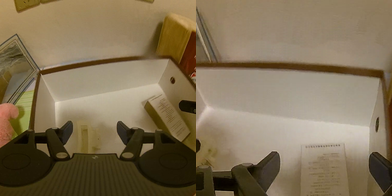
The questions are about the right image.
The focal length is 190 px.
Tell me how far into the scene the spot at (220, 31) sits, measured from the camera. 48.3 centimeters
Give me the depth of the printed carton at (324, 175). 22.3 centimeters
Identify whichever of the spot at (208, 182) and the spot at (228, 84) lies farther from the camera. the spot at (228, 84)
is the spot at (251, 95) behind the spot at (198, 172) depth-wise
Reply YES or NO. YES
